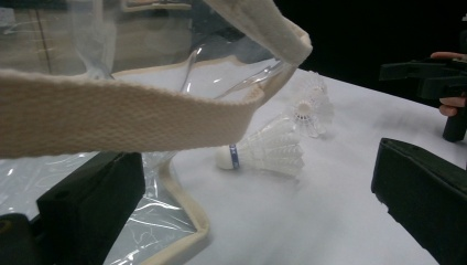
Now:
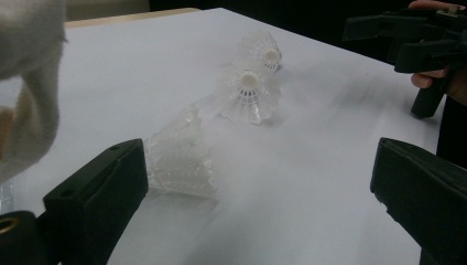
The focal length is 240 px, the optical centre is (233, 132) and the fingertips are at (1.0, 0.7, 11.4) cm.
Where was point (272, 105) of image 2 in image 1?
[326, 123]
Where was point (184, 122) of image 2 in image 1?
[283, 119]
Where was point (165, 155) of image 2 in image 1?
[273, 139]
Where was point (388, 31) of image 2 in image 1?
[415, 73]
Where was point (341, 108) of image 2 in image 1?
[380, 130]
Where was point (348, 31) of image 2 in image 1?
[383, 74]
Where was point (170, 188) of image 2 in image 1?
[271, 165]
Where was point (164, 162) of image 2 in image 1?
[272, 144]
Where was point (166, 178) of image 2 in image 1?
[272, 155]
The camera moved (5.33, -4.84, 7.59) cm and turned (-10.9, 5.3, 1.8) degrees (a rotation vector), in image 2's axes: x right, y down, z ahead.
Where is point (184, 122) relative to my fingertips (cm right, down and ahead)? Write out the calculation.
Match in image 1: (283, 119)
Lens distortion: small
Corrected for the turn = (283, 119) rotated by (10.9, -5.3, -1.8) degrees = (260, 71)
Disparity in x = 260 - 184 = 76 px
Pixels from centre = 260 - 233 = 27 px
Depth = (focal length * move right - pixels from centre * move ahead) / disparity = (240 * 5.33 - 27 * 7.59) / 76 = (1279.2 - 204.93) / 76 = 1074.27 / 76 = 14.1 cm
Right of the camera = (x - centre x) * depth / focal length = (184 - 233) * 14.1 / 240 = -2.9 cm
Down from the camera = (y - centre y) * depth / focal length = (122 - 132) * 14.1 / 240 = -0.6 cm
From the fingertips = (right, down, depth) - fingertips = (-2.9, -0.6, 14.1) - (1.0, 0.7, 11.4) = (-3.9, -1.3, 2.7) cm
Would closing now pinch that exact spot? no
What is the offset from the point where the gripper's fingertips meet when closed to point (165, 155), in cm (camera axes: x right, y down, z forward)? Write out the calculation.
Match in image 1: (273, 139)
Lens distortion: small
Corrected for the turn = (273, 139) rotated by (10.9, -5.3, -1.8) degrees = (250, 92)
Disparity in x = 250 - 165 = 85 px
Pixels from centre = 250 - 233 = 17 px
Depth = (focal length * move right - pixels from centre * move ahead) / disparity = (240 * 5.33 - 17 * 7.59) / 85 = (1279.2 - 129.03) / 85 = 1150.17 / 85 = 13.5 cm
Right of the camera = (x - centre x) * depth / focal length = (165 - 233) * 13.5 / 240 = -3.8 cm
Down from the camera = (y - centre y) * depth / focal length = (155 - 132) * 13.5 / 240 = 1.3 cm
From the fingertips = (right, down, depth) - fingertips = (-3.8, 1.3, 13.5) - (1.0, 0.7, 11.4) = (-4.8, 0.6, 2.1) cm
Would closing now pinch that exact spot? no
